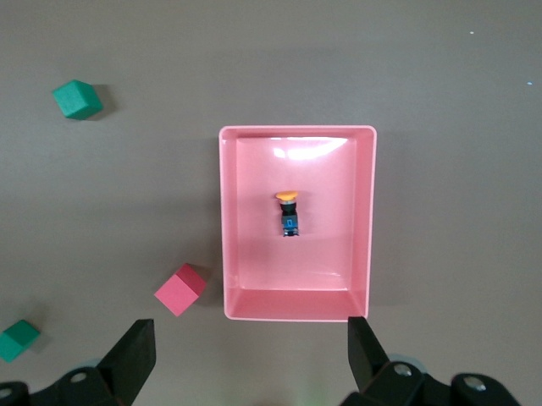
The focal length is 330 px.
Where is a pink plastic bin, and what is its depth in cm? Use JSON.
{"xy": [309, 277], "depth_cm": 63.7}
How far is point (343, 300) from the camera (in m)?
0.604
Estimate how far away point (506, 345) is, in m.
0.638
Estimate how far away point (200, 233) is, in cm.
63.6
